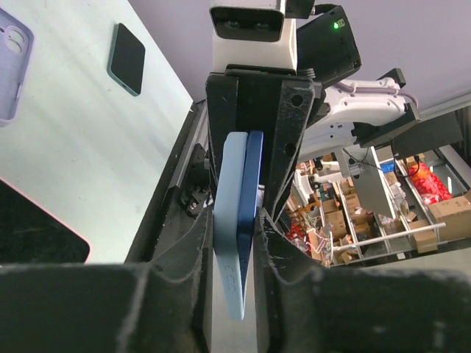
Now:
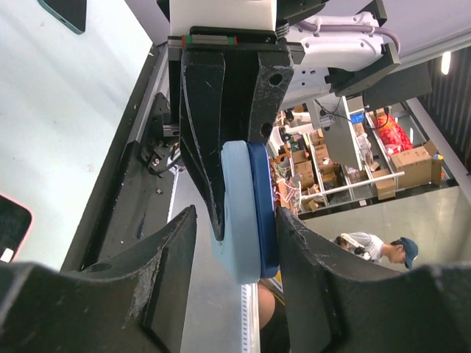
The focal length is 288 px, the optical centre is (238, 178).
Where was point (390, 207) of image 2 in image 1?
[432, 262]
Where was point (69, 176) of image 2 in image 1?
[120, 215]
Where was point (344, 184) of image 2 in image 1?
[379, 235]
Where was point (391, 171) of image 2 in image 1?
[430, 222]
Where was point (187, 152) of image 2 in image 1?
moved
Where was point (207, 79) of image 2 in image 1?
moved
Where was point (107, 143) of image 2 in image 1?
[152, 189]
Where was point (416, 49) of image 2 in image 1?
[441, 100]
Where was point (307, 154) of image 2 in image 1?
[338, 204]
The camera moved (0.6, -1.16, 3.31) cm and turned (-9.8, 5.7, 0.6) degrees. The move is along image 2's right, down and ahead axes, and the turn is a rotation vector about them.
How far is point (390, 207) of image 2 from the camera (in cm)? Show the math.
Match in image 1: (432, 262)
Lens distortion: small
Without the rotation = (432, 262) rotated by (9.8, -5.7, -0.6) degrees = (388, 206)
Parallax in x = 388 − 390 = -2 px, too small to triangulate
Depth by eye ≈ 431.6 cm
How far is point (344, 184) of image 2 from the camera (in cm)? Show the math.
Match in image 1: (379, 235)
Lens distortion: small
Without the rotation = (379, 235) rotated by (9.8, -5.7, -0.6) degrees = (343, 182)
Parallax in y = 182 − 184 = -2 px, too small to triangulate
Depth by eye ≈ 435.1 cm
